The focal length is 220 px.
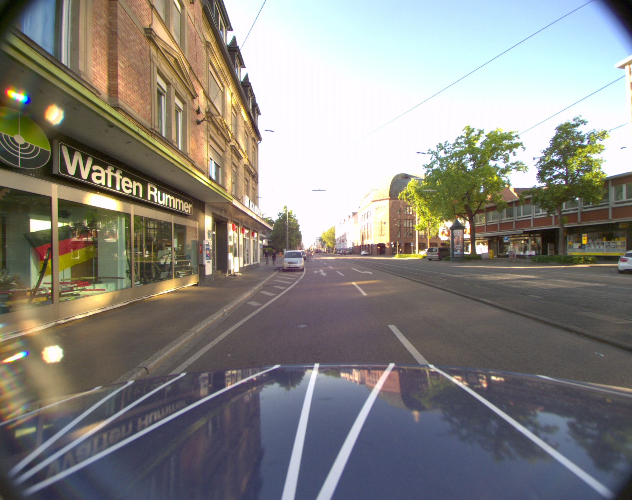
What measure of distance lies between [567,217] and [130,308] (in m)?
37.3

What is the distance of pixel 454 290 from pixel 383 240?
57.7 meters

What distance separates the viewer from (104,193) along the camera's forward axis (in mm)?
4848

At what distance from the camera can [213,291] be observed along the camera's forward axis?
890 centimetres

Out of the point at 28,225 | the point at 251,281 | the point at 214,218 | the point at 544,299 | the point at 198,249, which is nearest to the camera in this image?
the point at 28,225

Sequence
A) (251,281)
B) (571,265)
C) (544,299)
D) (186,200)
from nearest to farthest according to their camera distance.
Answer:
(544,299) → (186,200) → (251,281) → (571,265)

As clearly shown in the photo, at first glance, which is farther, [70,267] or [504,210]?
[504,210]

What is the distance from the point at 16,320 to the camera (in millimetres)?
3538

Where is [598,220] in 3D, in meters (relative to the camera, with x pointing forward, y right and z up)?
(21.60, 27.40, 3.11)

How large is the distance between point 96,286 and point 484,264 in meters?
29.4

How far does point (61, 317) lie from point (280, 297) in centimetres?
520

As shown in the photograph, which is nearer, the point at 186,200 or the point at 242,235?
the point at 186,200

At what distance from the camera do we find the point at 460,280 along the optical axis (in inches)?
409

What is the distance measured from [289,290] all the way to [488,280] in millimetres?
9365

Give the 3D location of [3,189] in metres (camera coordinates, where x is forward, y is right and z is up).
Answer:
(3.34, -4.72, 0.94)

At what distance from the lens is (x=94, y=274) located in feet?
18.5

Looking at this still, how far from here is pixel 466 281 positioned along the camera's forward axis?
10131 millimetres

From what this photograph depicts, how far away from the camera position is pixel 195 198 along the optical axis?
844 centimetres

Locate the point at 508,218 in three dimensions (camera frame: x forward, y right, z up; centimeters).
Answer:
(3087, 2668, 465)

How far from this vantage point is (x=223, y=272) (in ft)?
42.3

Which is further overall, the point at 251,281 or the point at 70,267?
the point at 251,281

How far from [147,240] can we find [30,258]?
5.29m

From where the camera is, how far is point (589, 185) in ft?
66.1
